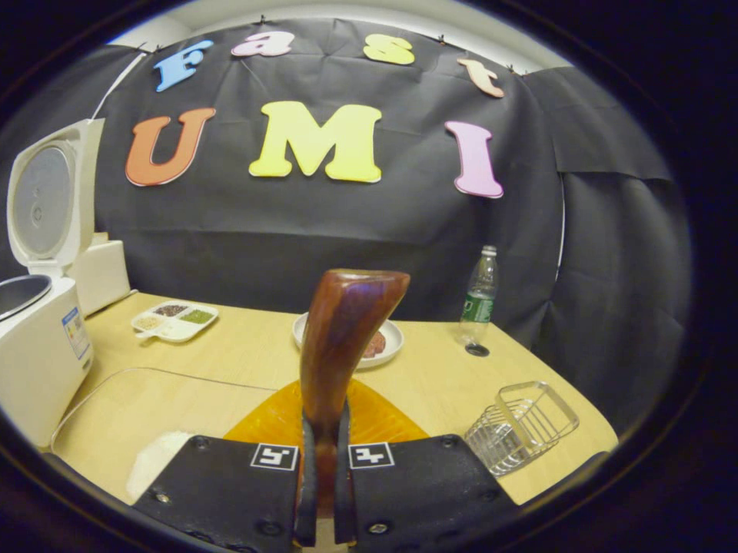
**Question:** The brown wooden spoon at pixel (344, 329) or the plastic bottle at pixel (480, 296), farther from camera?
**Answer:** the plastic bottle

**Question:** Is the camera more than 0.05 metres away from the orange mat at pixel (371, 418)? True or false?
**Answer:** true

